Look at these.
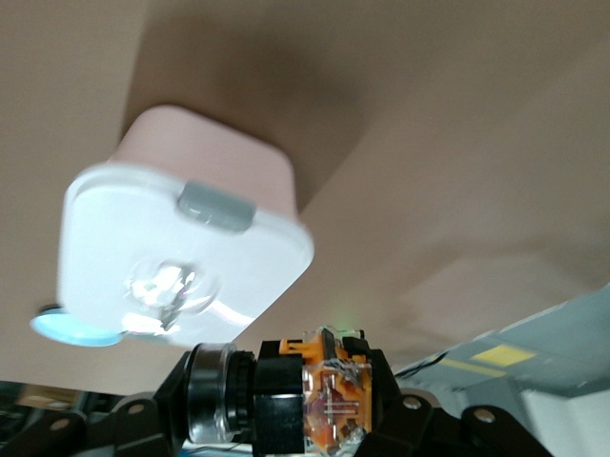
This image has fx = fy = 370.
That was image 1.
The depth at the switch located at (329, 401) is 13 cm.
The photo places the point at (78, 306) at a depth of 47 cm.
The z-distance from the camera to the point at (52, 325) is 86 cm.
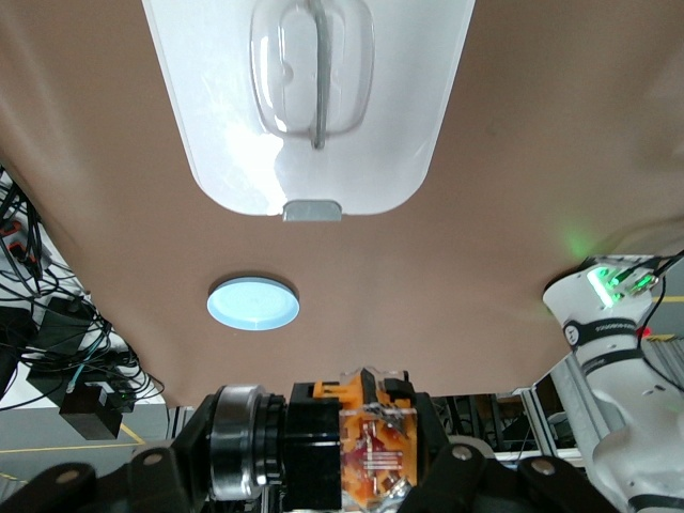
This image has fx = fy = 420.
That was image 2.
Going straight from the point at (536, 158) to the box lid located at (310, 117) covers 41 cm.
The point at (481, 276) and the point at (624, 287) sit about 27 cm from each other.
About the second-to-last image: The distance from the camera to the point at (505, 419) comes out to 10 cm.
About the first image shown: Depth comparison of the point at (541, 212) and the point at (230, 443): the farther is the point at (541, 212).
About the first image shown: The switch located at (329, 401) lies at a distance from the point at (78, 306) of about 45 cm.
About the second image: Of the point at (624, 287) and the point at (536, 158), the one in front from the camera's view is the point at (536, 158).
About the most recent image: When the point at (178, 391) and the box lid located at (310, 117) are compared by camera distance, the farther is the point at (178, 391).
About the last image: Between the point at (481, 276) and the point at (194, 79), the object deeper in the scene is the point at (481, 276).
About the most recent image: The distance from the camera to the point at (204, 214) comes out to 66 cm.
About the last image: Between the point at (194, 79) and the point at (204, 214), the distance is 35 cm.
